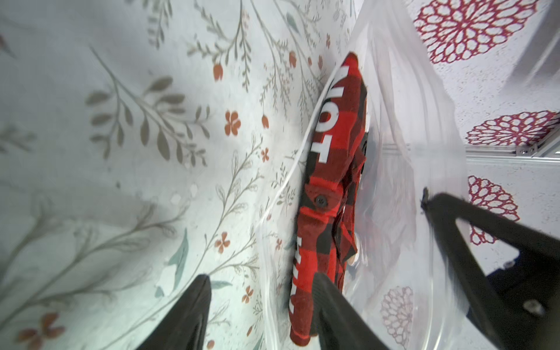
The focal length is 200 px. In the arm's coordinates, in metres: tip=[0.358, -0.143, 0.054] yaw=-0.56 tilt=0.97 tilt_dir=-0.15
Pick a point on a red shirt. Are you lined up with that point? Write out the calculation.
Red shirt: pixel (330, 157)
Spot straight below the gripper: (210, 254)
Offset right in the picture: about 0.124 m
Offset up in the picture: about 0.051 m
Picture right, in the arm's axes = (cos(yaw), sin(yaw)) = (cos(-0.56), sin(-0.56)) = (0.847, -0.531)
Picture up, in the arm's axes = (-sin(yaw), cos(yaw)) = (0.531, 0.847)
Move = offset right * picture right + offset up * picture up = 0.124 * (0.847, -0.531) + 0.051 * (0.531, 0.847) = (0.132, -0.023) m
Target = tip + move = (0.358, -0.143) + (0.132, -0.023) = (0.490, -0.166) m
Length of the move = sqrt(0.132^2 + (-0.023)^2) = 0.134 m
Lined up (within 0.02 m)? 0.134 >= 0.02, so no
